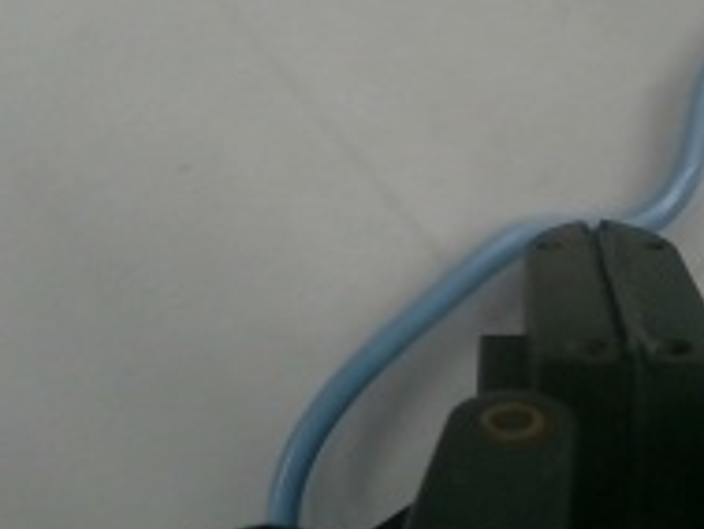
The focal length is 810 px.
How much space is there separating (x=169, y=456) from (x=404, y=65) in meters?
0.066

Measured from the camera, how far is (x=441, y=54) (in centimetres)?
12.3

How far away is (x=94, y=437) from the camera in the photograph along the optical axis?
12.5 cm

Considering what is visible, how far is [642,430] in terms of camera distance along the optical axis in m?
0.071

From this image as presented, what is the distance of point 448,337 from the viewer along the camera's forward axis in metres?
0.115

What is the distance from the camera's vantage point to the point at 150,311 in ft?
0.414

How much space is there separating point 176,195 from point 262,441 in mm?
39

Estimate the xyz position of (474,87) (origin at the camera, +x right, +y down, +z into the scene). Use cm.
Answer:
(1.9, -2.7, 12.1)

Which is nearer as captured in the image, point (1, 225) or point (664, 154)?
point (664, 154)

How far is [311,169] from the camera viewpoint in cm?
12.4

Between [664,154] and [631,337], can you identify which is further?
[664,154]

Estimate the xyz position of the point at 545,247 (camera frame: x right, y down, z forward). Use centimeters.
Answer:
(2.4, -0.2, 9.9)

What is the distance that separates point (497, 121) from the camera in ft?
0.391

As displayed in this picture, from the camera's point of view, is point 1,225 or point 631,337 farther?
point 1,225

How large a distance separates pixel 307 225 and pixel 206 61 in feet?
0.102

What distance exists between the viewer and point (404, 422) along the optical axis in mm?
115

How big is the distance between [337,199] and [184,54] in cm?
3.4
